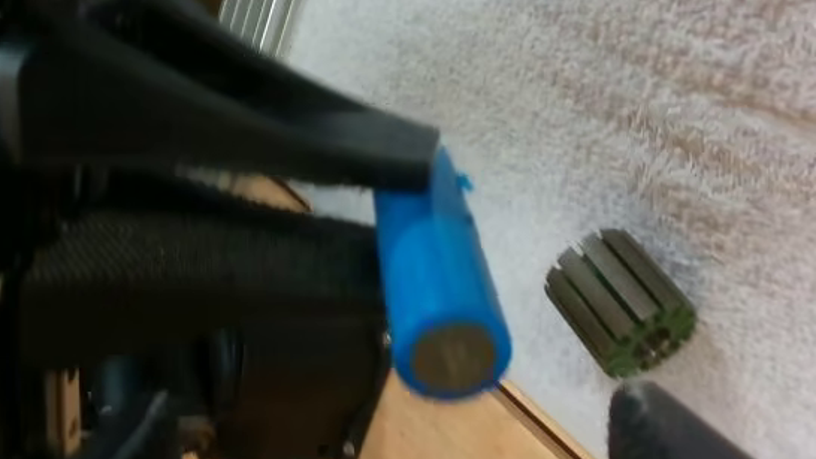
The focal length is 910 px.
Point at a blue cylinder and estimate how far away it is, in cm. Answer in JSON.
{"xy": [446, 319], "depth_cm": 13.9}
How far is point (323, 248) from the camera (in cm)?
18.3
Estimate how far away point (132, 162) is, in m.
0.16
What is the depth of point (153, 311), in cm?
17.3
